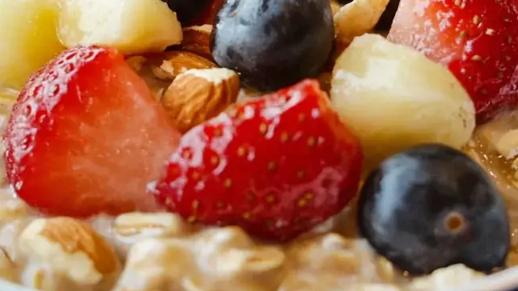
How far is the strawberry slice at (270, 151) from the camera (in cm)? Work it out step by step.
Opposite edges: (166, 209), (338, 115)
True size ≈ 2.3 cm
Size in the image = √((338 - 166)² + (209 - 115)²) = 196 px
Focal length ≈ 2010 px
Distance = focal length × true size / size in the image = 2010 × 2.3 / 196 = 23.6 cm
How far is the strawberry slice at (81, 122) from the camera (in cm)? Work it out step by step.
Opposite edges: (3, 136), (180, 136)
True size ≈ 2.1 cm
Size in the image = 180 - 3 = 177 px
Distance = focal length × true size / size in the image = 2010 × 2.1 / 177 = 23.8 cm
